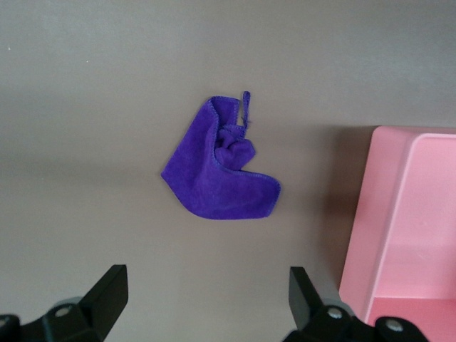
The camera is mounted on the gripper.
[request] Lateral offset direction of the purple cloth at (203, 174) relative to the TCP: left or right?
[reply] Left, no doubt.
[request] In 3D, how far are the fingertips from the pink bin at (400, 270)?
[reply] 43.9 cm.
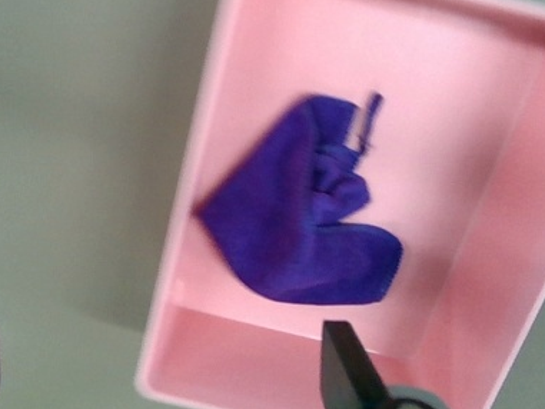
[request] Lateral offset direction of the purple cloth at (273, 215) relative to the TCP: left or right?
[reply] Right, no doubt.
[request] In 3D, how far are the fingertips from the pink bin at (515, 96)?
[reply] 36.0 cm.
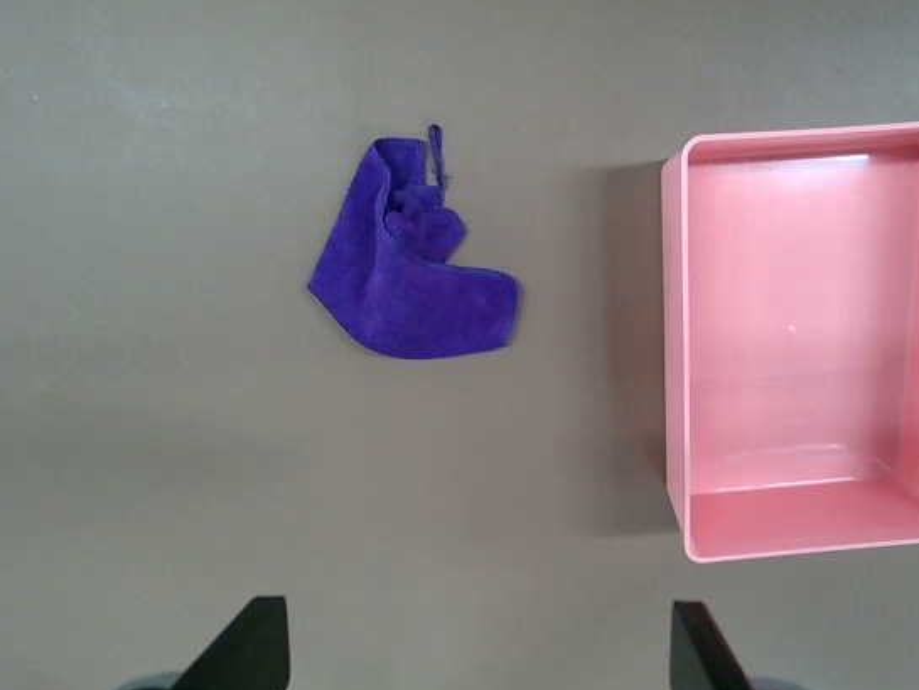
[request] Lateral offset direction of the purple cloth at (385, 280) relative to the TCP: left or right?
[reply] Left, no doubt.
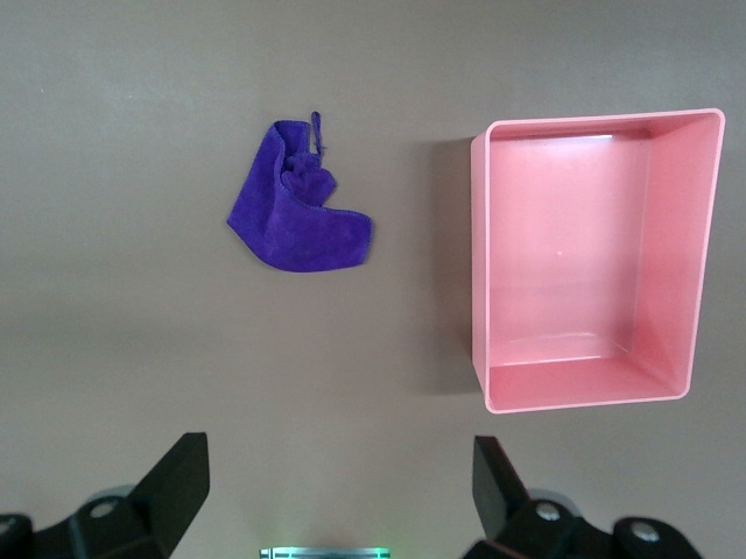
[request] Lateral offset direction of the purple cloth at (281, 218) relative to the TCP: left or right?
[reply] Left, no doubt.
